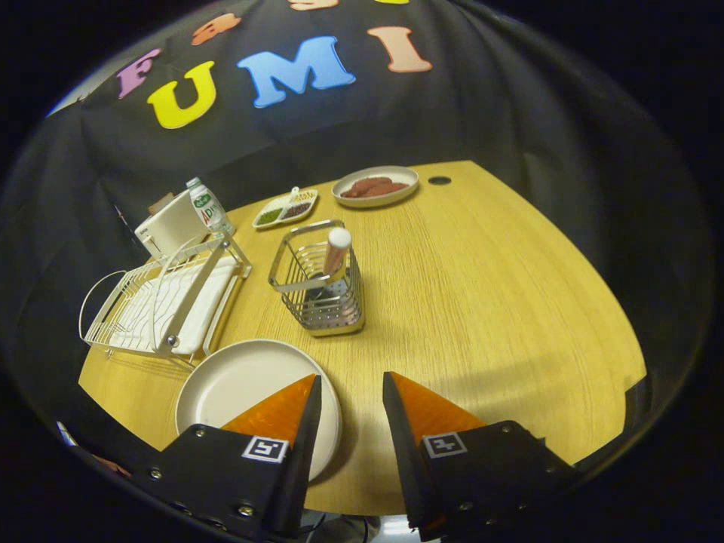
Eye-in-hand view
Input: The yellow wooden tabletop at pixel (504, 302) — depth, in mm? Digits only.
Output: 238
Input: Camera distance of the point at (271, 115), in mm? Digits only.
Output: 610
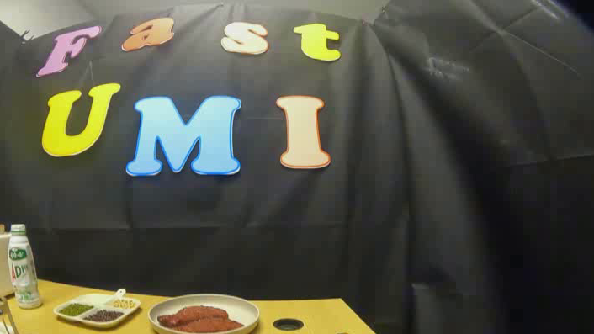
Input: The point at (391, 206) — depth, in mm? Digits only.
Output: 836
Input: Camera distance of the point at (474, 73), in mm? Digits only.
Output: 671
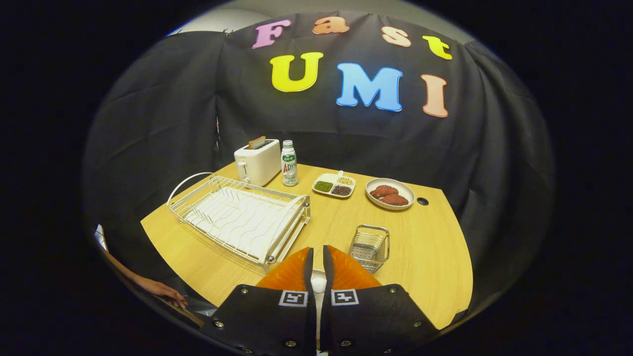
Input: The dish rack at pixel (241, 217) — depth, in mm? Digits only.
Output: 444
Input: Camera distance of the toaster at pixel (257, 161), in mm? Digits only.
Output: 559
